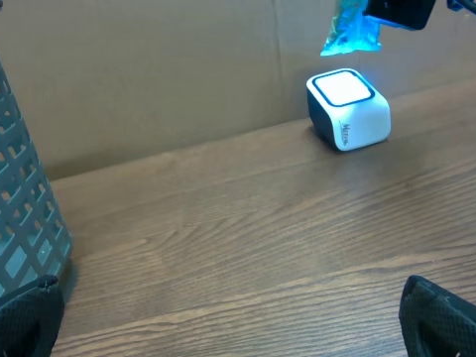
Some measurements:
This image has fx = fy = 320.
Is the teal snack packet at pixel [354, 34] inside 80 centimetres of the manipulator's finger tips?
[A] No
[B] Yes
B
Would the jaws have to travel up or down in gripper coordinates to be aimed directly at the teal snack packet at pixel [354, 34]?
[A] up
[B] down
A
